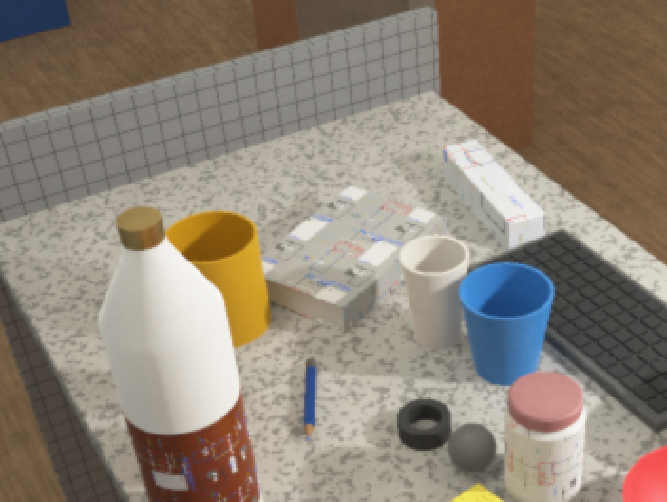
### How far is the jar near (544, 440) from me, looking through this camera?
Depth: 89.0 cm.

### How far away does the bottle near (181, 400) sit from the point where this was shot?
81.7 cm.

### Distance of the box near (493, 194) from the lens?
The camera is 127.7 cm from the box near (493, 194).

